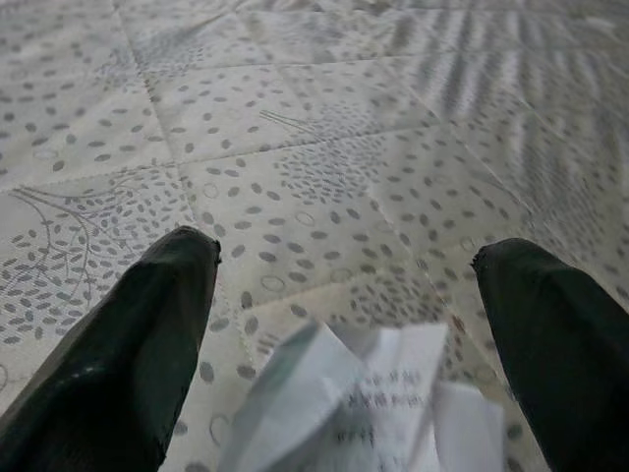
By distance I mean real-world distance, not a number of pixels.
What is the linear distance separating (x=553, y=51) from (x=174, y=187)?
1.482 feet

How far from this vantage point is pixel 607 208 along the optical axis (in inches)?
10.91

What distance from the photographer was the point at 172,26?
33.5 centimetres

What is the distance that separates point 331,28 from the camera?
38.5 centimetres

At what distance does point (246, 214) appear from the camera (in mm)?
216

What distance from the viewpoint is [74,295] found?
172mm

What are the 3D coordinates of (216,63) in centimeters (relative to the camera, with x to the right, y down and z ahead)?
(-7.5, -13.1, 30.9)

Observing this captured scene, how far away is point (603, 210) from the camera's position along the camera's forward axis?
27.6 cm

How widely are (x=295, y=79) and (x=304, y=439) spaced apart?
10.46 inches

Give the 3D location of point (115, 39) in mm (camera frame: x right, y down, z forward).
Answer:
(-152, -148, 308)

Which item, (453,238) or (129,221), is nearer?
(129,221)

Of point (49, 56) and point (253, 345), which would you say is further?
point (49, 56)

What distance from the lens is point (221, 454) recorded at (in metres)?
0.14

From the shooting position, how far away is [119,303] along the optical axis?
65 millimetres

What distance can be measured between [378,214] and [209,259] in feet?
0.50

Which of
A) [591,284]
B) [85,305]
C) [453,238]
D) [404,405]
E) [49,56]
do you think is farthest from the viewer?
[49,56]

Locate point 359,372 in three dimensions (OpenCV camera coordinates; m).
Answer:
(0.015, 0.044, 0.127)

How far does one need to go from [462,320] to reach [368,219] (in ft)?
0.24

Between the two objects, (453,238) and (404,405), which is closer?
(404,405)

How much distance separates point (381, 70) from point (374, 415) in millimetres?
297

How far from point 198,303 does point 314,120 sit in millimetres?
218

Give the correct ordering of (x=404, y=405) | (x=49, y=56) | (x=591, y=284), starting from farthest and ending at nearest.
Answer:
(x=49, y=56), (x=404, y=405), (x=591, y=284)

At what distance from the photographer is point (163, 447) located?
7.2 centimetres
